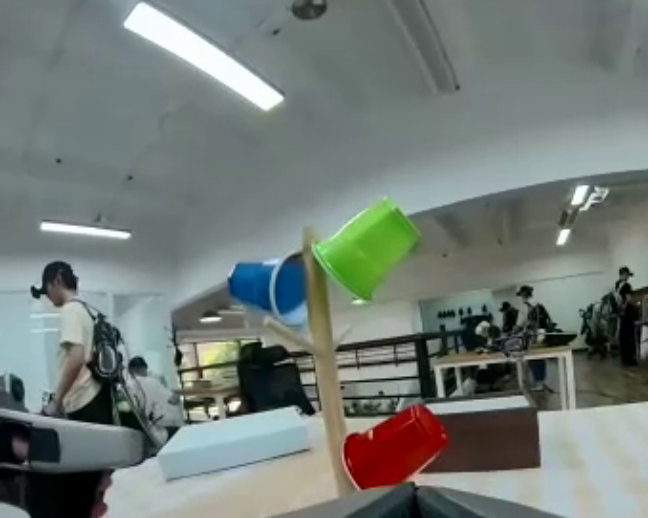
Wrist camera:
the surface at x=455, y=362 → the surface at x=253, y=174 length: 3.86 meters.
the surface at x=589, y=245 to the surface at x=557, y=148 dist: 3.07 meters.
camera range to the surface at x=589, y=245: 3.86 meters.
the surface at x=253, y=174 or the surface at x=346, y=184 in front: The surface at x=346, y=184.
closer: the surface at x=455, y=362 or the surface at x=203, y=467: The surface at x=203, y=467.
